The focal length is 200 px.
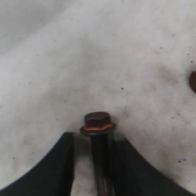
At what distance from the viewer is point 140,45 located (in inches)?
4.81

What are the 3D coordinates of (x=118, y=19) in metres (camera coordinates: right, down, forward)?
(0.012, -0.047, 0.119)

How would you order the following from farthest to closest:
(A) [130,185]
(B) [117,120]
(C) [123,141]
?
(B) [117,120]
(C) [123,141]
(A) [130,185]

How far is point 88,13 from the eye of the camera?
0.116m

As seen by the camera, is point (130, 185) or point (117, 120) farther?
point (117, 120)

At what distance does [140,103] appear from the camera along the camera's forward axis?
0.126 metres

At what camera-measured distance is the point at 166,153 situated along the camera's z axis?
0.431ft

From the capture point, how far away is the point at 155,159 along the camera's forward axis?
0.130 meters

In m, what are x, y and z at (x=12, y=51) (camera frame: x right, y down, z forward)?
(-0.048, -0.026, 0.111)

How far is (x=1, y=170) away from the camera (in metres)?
0.116

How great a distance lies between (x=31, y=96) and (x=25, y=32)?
36mm

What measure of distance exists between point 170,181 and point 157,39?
83mm

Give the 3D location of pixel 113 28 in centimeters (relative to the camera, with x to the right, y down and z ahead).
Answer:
(0.9, -4.1, 11.9)

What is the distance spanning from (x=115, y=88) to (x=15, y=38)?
0.064 metres

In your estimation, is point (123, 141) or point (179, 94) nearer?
point (123, 141)

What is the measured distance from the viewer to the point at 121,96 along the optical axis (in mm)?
123

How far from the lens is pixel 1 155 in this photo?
11.5 cm

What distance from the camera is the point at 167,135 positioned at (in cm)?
13.0

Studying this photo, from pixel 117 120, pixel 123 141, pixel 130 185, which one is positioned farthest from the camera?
pixel 117 120

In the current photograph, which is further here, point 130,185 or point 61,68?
point 61,68

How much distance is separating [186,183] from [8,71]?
0.130 meters

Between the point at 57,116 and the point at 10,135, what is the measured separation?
2.8cm
